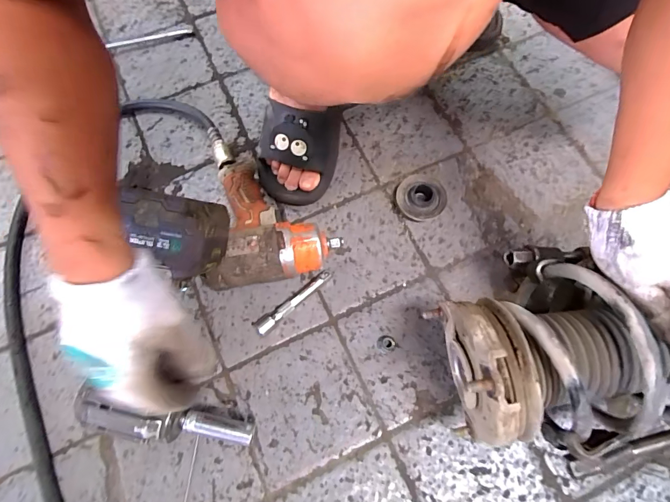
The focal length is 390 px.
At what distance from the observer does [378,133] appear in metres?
0.628

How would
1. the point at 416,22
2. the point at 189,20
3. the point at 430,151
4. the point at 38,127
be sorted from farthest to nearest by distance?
the point at 189,20 → the point at 430,151 → the point at 38,127 → the point at 416,22

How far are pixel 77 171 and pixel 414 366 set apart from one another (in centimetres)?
41.8

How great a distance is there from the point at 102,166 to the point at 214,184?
11.75 inches

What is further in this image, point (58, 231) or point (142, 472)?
point (142, 472)

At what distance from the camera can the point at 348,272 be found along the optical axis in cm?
55.0

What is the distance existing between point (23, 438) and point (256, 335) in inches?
12.35

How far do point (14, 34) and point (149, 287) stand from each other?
0.626 ft

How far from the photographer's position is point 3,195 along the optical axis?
60.8 cm

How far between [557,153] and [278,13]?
0.564 meters

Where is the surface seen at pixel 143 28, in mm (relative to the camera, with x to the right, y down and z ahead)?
(-345, -402, 711)

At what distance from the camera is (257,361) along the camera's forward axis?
514mm

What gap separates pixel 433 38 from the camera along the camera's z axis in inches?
6.88

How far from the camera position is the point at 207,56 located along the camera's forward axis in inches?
27.02

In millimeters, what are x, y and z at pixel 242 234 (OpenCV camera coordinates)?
(-117, -21, 495)

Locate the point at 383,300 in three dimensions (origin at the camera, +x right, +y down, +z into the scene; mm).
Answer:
(66, 68, 537)

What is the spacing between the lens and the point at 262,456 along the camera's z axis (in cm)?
47.7

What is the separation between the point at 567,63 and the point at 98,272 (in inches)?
30.15

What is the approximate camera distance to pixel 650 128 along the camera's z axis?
312 millimetres

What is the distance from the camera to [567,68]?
0.672 metres

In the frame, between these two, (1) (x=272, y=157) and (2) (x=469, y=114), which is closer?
(1) (x=272, y=157)

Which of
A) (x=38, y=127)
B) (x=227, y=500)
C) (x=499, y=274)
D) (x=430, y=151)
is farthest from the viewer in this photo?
(x=430, y=151)

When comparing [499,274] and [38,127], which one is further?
[499,274]
